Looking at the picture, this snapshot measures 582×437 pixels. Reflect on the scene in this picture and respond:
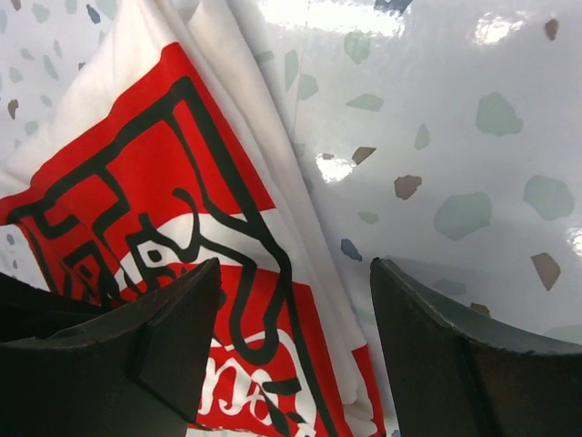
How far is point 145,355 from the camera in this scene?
77 millimetres

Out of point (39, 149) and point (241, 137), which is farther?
point (39, 149)

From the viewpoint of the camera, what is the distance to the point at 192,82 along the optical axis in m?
0.132

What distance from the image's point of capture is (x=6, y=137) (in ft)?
0.898

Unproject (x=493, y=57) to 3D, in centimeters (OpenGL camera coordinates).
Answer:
(5.9, 5.0, -10.7)

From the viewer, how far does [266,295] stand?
0.515 feet

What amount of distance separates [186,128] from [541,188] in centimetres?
12.8

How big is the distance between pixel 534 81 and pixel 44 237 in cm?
26.0

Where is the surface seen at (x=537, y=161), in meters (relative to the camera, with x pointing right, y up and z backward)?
(0.075, 0.020, -0.111)

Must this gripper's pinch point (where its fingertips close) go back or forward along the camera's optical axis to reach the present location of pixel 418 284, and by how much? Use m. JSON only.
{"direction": "back", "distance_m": 0.039}

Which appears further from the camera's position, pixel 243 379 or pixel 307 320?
pixel 243 379

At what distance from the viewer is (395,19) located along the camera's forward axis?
0.117 metres

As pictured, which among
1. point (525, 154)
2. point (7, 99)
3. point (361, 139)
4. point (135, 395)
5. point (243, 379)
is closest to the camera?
point (135, 395)

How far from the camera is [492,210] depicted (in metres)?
0.122

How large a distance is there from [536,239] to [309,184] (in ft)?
0.282

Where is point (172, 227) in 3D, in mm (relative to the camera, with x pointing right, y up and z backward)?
(-61, -1, -173)

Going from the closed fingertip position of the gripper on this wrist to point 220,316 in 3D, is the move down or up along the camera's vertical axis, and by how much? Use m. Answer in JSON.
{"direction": "down", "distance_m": 0.027}

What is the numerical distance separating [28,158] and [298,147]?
155 millimetres

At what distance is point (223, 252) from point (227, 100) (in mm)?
65

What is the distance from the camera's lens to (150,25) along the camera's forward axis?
0.131 m

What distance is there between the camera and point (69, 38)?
19.9cm

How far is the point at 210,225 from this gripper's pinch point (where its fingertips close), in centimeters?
4.2

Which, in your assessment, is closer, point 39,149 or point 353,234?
point 353,234

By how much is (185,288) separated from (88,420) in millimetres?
48

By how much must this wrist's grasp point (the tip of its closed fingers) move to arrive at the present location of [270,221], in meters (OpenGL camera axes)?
(-0.010, 0.019, 0.006)

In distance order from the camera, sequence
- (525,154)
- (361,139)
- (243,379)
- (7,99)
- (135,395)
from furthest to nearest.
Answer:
(7,99) > (243,379) > (361,139) > (525,154) > (135,395)

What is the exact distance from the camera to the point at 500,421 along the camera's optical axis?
6.0 centimetres
